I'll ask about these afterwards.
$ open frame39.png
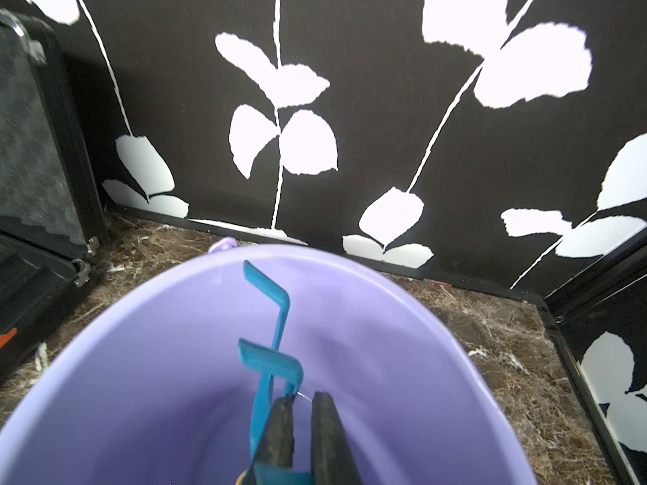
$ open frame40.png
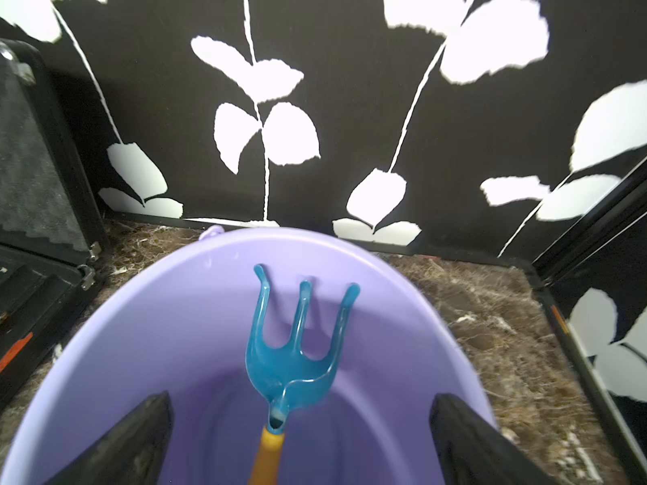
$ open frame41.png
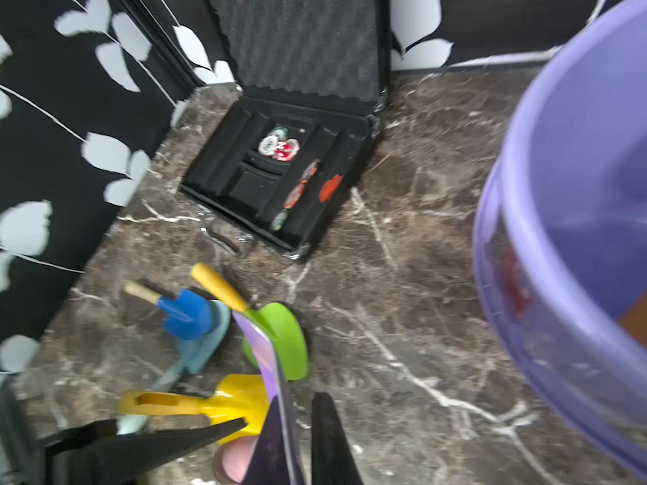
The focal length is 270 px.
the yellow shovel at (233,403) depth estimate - 0.289 metres
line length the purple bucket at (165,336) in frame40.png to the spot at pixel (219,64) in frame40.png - 0.269 metres
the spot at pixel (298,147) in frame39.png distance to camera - 0.340 metres
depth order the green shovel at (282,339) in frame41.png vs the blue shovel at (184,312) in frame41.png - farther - the blue shovel
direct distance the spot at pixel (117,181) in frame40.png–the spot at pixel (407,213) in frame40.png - 0.456 metres
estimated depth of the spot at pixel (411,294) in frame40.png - 0.171 metres
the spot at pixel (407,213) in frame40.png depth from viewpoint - 0.432 metres
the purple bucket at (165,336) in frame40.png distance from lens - 0.175 metres
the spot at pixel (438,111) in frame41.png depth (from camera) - 0.380 metres
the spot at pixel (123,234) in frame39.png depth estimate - 0.362 metres
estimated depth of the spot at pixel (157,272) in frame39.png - 0.338 metres
